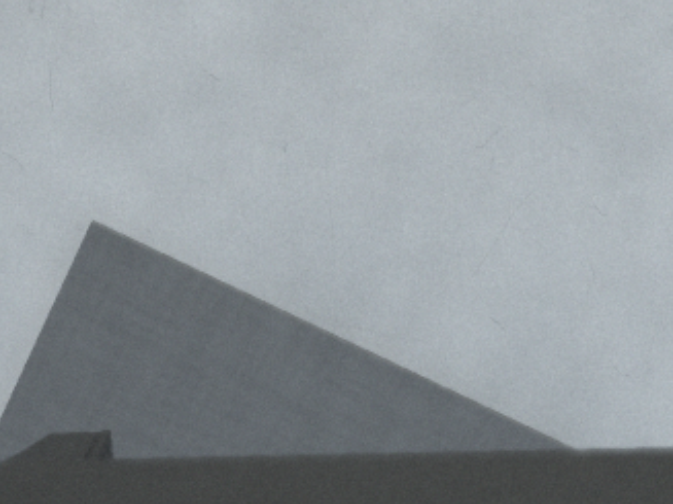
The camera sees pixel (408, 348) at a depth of 29 centimetres.
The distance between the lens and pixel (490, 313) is 29 centimetres.
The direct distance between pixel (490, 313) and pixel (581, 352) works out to 2 centimetres.
